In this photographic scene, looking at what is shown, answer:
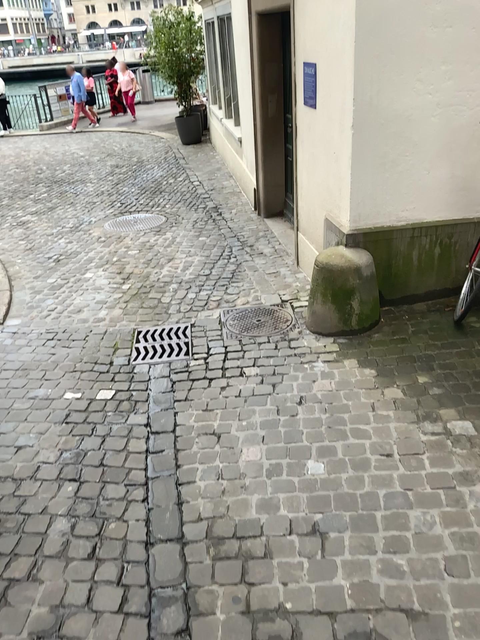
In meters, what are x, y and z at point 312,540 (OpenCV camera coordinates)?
(0.26, 0.79, 1.86)

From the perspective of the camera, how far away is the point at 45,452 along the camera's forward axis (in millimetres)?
2465

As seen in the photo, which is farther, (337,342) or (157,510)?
(337,342)

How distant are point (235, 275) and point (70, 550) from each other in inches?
112

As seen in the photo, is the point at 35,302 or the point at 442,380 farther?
the point at 35,302

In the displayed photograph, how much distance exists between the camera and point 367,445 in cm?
230

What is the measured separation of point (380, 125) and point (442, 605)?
2410mm

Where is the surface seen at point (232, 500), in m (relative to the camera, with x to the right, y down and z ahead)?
(-0.03, 0.73, 2.09)

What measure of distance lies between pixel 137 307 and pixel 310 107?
186 centimetres

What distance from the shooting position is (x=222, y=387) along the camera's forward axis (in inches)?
114

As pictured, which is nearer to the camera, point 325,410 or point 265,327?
point 325,410

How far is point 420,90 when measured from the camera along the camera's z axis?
9.75 feet

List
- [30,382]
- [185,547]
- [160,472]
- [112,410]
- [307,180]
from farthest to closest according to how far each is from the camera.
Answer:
[307,180]
[30,382]
[112,410]
[160,472]
[185,547]

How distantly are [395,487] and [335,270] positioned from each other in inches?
58.4

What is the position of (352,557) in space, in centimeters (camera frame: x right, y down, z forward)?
(38, 82, 179)

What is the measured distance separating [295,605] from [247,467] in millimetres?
667

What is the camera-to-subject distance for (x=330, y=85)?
10.6ft

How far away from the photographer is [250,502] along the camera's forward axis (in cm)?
206

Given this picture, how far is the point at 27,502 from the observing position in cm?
216

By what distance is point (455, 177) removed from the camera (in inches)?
127

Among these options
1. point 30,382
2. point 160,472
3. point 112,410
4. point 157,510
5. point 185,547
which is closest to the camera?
point 185,547

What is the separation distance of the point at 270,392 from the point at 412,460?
842 millimetres

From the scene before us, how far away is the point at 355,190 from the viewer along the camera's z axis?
3.19m
